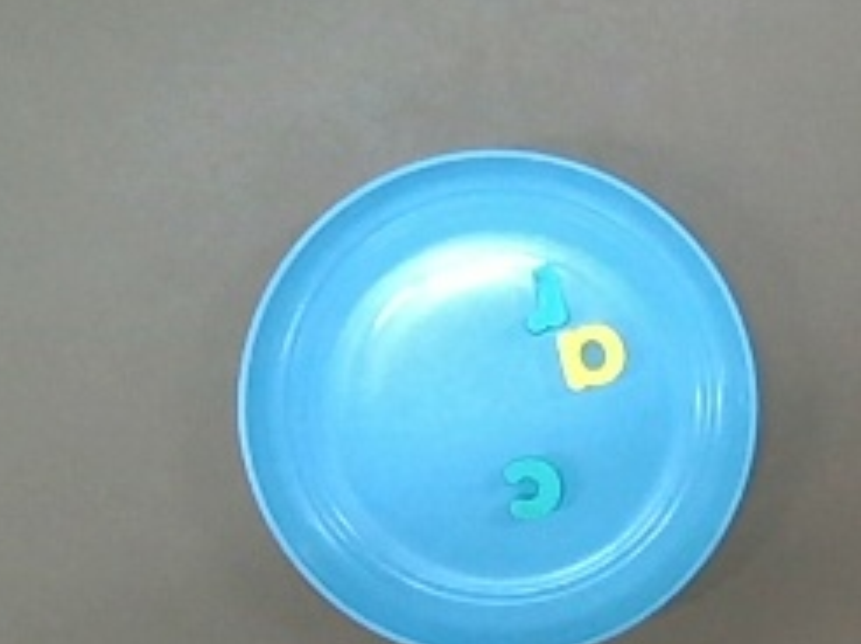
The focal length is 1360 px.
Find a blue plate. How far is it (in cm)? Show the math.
Pixel: (495, 400)
Edge pixels: (239, 406), (757, 406)
Size in the image = 757 − 239 = 518 px
Actual size ≈ 20.0 cm
Distance = focal length × actual size / size in the image = 1360 × 20.0 / 518 = 52.5 cm
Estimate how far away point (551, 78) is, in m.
0.527
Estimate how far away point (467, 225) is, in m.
0.525
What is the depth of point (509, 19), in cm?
52.3
